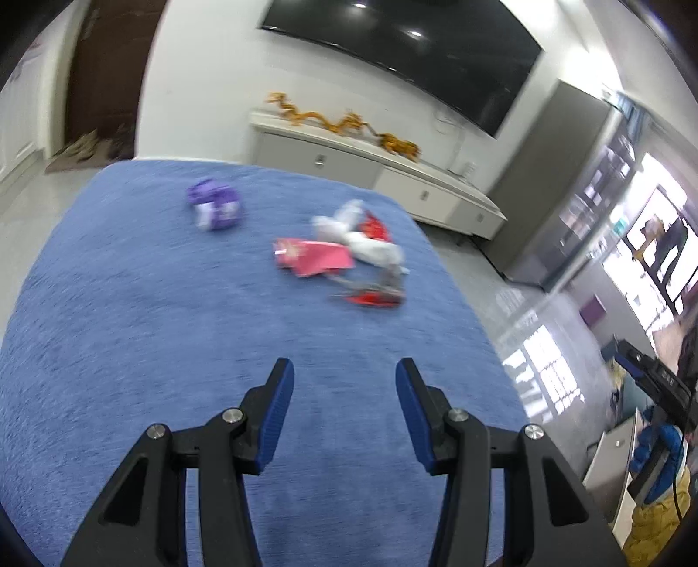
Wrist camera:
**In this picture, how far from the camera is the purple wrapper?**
Roughly 26.4cm.

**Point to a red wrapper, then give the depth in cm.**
(x=373, y=299), 28.8cm

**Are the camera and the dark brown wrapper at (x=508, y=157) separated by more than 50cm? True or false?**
Not found.

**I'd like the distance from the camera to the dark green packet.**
Not in view.

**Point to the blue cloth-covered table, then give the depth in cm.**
(x=131, y=332), 16.8cm

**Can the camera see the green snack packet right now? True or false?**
False.

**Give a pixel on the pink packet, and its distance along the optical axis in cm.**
(x=312, y=257), 27.4cm

